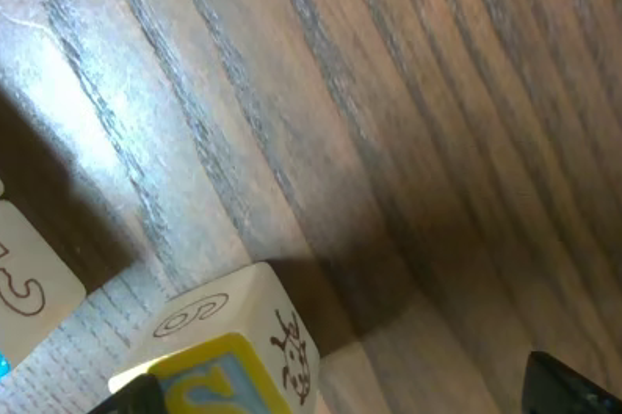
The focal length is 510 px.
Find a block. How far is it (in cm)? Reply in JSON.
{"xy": [227, 353], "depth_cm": 9.3}
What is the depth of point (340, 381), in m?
0.13
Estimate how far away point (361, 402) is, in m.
0.13
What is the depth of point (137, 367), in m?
0.09
